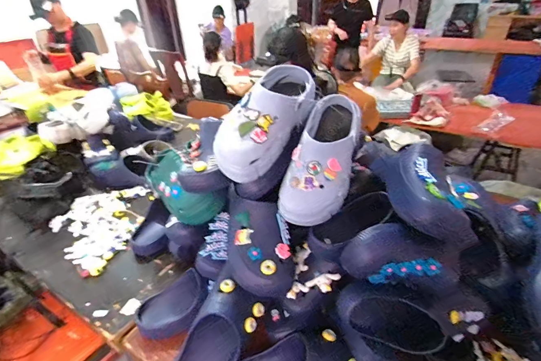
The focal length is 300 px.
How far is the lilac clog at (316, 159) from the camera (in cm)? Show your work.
Endpoints: (347, 97), (299, 226)
Physical size ≈ 25.6 cm
Size in pixels = sqrt((347 - 299)^2 + (226 - 97)^2) = 138 px
Distance from the camera = focal length * physical size / size in pixels = 300 * 25.6 / 138 = 55.7 cm
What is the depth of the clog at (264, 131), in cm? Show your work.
Endpoints: (304, 69), (223, 174)
Physical size ≈ 24.5 cm
Size in pixels = sqrt((304 - 223)^2 + (174 - 69)^2) = 133 px
Distance from the camera = focal length * physical size / size in pixels = 300 * 24.5 / 133 = 55.3 cm
